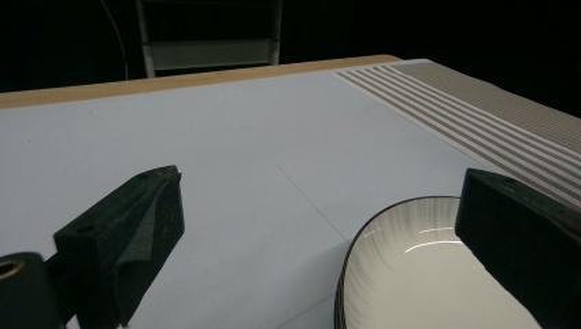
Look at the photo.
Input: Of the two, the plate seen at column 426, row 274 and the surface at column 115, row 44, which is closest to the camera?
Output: The plate seen at column 426, row 274.
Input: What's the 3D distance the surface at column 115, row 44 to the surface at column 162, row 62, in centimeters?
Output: 22.2 cm.
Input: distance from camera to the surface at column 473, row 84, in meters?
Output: 0.566 m.
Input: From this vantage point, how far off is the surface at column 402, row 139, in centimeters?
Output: 36.9 cm.
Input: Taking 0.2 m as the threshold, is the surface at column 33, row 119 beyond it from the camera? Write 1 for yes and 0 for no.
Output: 1
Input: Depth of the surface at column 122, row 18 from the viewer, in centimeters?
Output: 139.7 cm.
